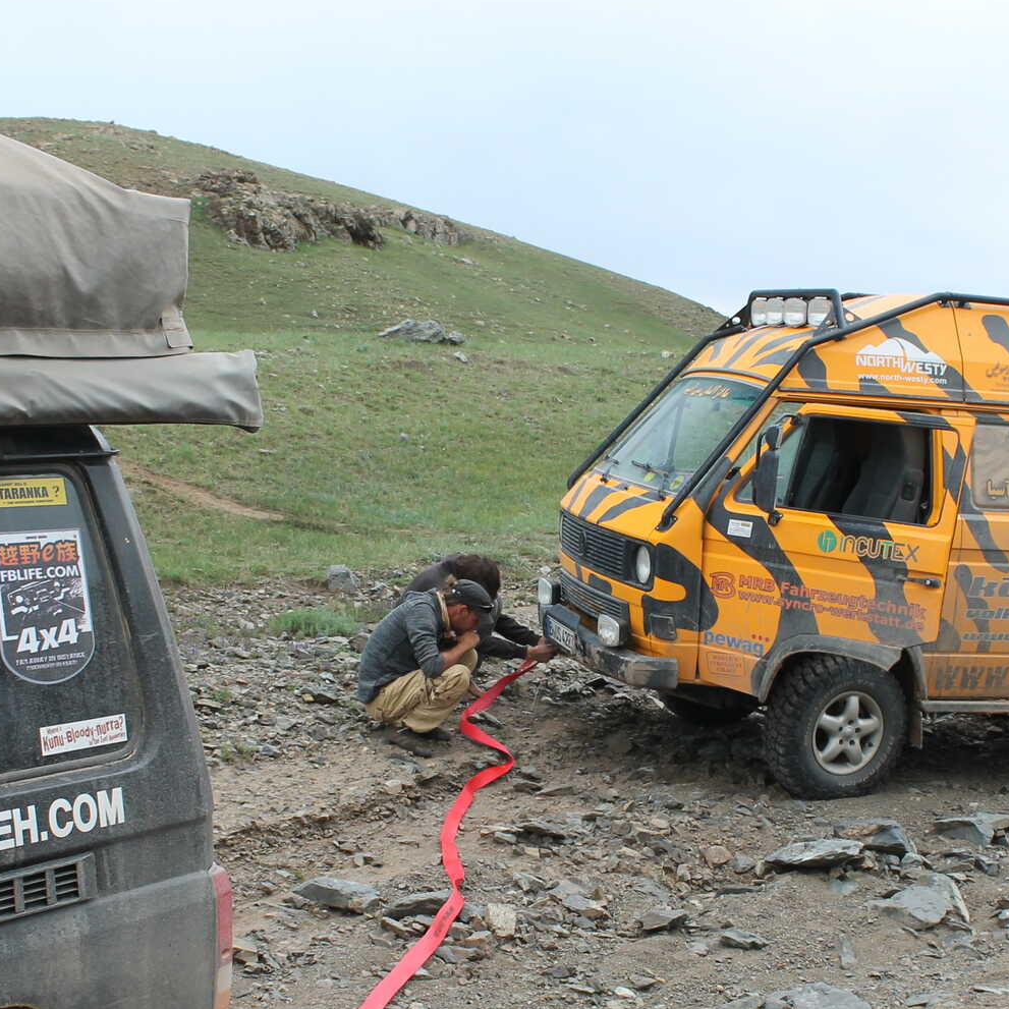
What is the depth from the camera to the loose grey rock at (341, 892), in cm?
662.1
